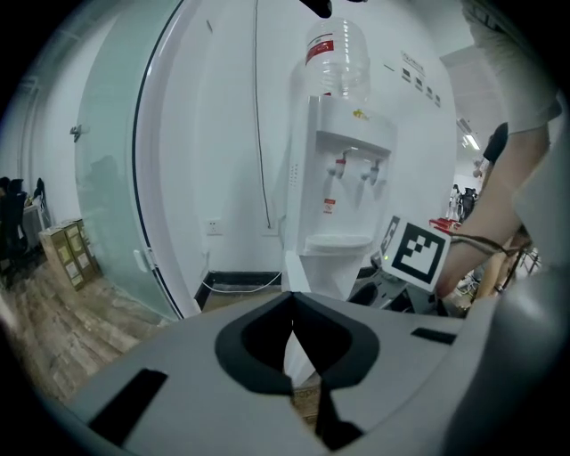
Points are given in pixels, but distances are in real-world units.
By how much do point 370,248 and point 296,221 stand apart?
0.286 m

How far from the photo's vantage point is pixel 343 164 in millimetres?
298

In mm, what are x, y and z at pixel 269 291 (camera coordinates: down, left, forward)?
(374, 103, 739)

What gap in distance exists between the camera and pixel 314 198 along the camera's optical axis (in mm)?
371

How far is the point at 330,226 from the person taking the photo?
41.2 centimetres

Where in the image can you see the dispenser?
[343, 177]

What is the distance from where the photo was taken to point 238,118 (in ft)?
1.499

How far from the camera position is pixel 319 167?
34.0 centimetres

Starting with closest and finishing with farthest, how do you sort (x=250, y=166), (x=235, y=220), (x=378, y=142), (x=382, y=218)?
1. (x=378, y=142)
2. (x=382, y=218)
3. (x=250, y=166)
4. (x=235, y=220)

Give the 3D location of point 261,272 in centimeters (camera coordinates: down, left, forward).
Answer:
(25.6, 14.8, 74.8)

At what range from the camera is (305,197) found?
34.6 cm

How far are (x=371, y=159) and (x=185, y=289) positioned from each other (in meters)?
0.856

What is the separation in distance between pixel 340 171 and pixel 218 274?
2.626 feet

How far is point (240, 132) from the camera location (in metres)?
0.479

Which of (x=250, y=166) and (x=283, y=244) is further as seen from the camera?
(x=283, y=244)

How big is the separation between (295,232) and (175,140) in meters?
0.562

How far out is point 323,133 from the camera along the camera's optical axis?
286 millimetres

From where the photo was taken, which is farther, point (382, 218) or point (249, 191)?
point (249, 191)
